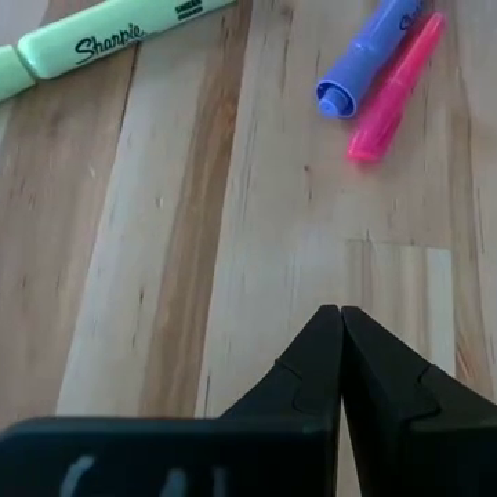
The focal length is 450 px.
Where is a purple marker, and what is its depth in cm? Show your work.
Location: (344, 87)
Endpoints: (351, 43), (382, 64)
Size in pixels = √((382 − 351)² + (64 − 43)²) = 37 px
Real size ≈ 1.5 cm
Distance from the camera = focal length × real size / size in pixels = 450 × 1.5 / 37 = 18.2 cm
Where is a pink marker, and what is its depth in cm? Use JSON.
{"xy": [383, 112], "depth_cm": 17.8}
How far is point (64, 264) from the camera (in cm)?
15.8
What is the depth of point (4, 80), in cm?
16.6
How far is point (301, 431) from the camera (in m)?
0.034
